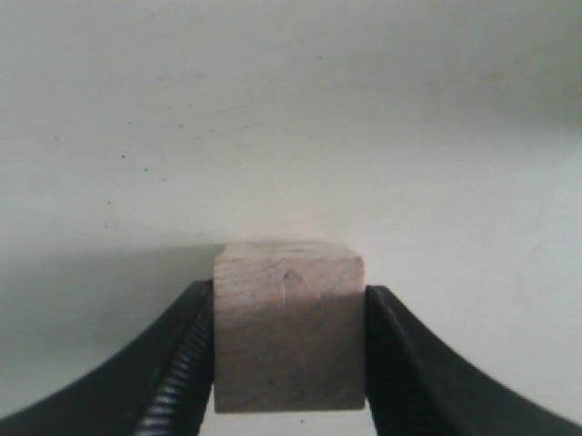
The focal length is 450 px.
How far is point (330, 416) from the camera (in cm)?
6.2
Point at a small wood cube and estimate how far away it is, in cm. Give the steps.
Pixel: (289, 299)
Edges: (215, 328), (363, 326)
Apparent span = sqrt((363 - 215)**2 + (328 - 326)**2) = 148 px
Actual span ~ 3.5 cm
Distance = focal length * actual span / apparent span = 450 * 3.5 / 148 = 10.6 cm
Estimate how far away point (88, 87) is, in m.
0.14
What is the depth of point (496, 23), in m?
0.15
